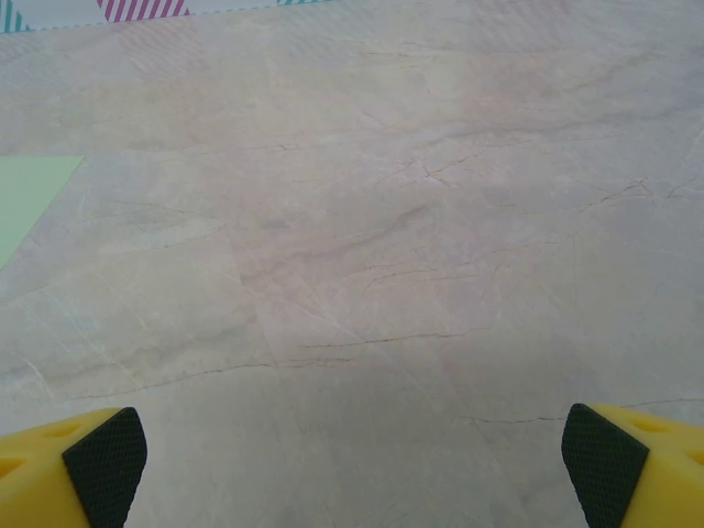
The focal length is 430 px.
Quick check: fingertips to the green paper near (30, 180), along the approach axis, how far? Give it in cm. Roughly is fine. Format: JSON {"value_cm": 19}
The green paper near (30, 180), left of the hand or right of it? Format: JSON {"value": "left"}
